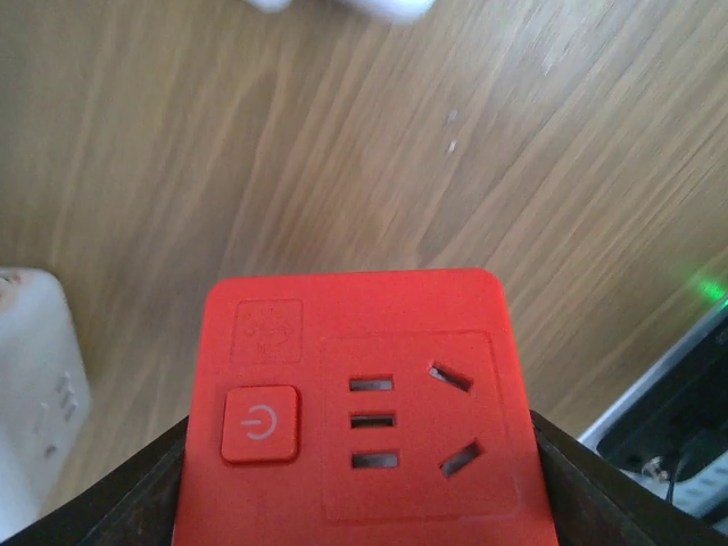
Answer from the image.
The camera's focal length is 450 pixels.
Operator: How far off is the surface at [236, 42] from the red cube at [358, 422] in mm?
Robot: 99
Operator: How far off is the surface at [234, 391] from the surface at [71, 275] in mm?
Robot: 100
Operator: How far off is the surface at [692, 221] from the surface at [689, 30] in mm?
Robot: 69
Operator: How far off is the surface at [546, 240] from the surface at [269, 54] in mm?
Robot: 111
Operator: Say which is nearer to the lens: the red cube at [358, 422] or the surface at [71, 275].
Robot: red cube at [358, 422]
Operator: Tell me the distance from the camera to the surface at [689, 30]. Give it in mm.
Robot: 129
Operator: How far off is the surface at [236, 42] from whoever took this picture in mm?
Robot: 114
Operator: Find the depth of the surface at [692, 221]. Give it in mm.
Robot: 166
